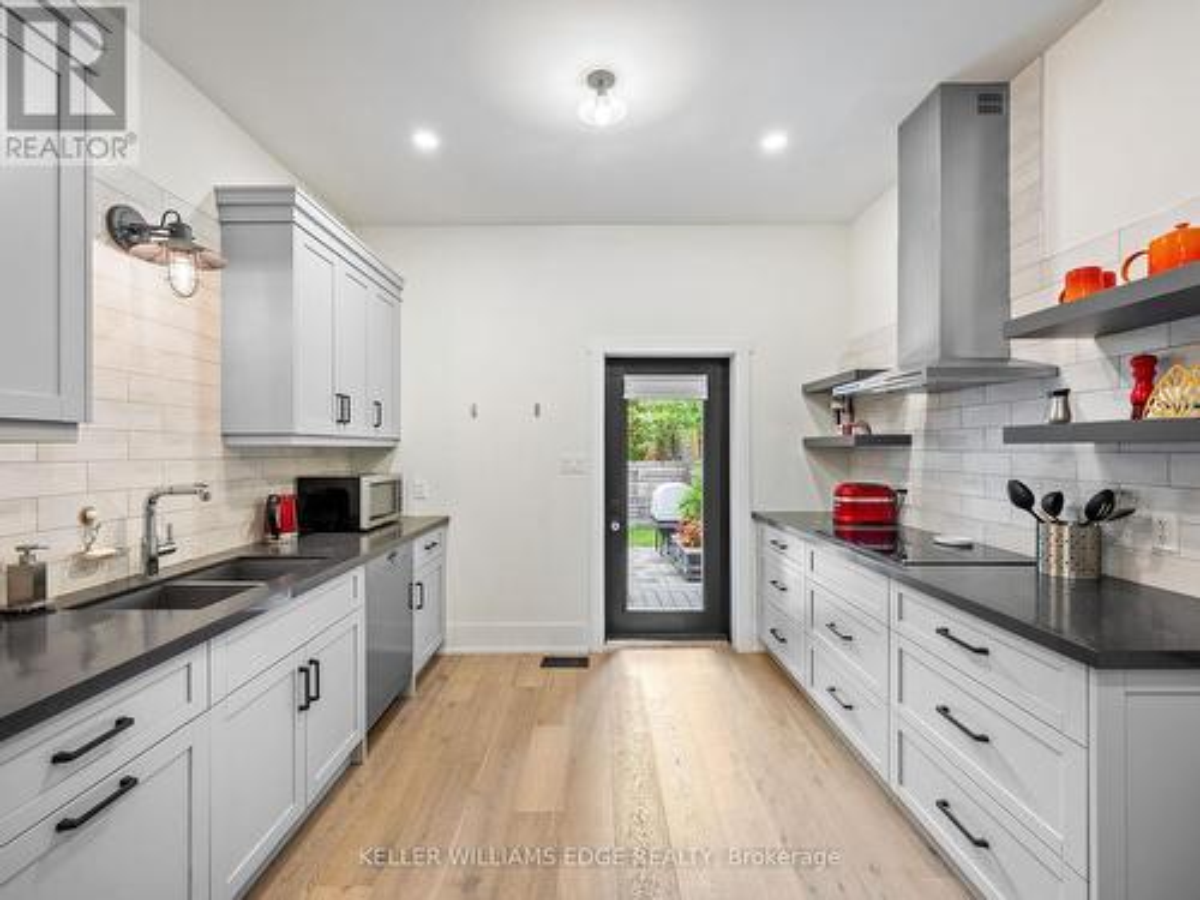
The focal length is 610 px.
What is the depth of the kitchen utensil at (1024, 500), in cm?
222.9
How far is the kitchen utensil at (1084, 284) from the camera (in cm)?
186.9
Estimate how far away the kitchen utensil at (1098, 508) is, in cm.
194.2
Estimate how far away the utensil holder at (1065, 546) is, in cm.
201.2
